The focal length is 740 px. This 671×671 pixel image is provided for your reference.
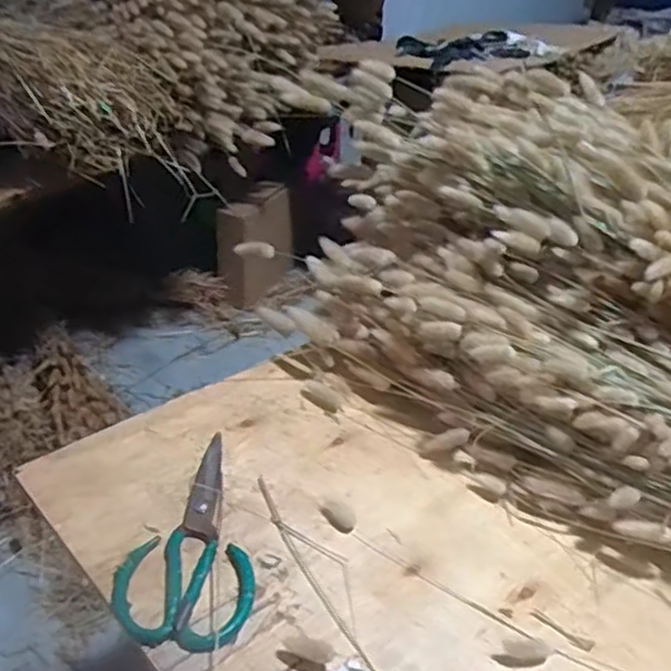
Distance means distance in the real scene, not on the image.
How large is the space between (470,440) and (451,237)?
22.1 cm

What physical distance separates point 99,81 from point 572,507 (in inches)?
36.41

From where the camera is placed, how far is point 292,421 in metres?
0.75

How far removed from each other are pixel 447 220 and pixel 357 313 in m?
0.16

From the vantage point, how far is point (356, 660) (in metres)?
0.52

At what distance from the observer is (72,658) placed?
1.09 meters

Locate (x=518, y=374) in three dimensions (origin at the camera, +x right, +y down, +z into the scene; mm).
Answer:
(159, 35, 663)

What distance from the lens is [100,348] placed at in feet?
5.98

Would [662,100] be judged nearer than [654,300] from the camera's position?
No

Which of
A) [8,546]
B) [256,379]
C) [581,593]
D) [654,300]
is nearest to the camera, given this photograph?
[581,593]

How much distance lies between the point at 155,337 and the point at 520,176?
1292 mm

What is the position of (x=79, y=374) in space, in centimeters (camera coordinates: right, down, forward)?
(-53.3, 8.1, 150.5)

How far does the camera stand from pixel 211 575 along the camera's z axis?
566mm

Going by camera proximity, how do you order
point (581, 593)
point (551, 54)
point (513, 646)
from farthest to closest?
point (551, 54) → point (581, 593) → point (513, 646)

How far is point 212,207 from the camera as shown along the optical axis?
1932 mm

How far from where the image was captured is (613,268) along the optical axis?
0.70 m

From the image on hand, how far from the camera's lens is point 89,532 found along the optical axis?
0.59 meters

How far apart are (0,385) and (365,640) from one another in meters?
1.15

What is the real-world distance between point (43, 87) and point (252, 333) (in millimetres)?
886

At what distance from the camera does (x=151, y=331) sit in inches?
75.29

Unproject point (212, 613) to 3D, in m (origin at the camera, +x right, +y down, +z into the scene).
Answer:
(-0.093, 0.210, 0.539)

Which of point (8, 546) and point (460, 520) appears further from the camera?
point (8, 546)

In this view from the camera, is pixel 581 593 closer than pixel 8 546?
Yes
